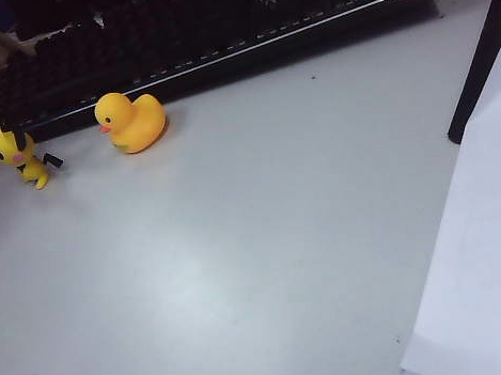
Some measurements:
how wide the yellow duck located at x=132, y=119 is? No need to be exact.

5 cm

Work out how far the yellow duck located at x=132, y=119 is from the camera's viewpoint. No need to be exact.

36 cm

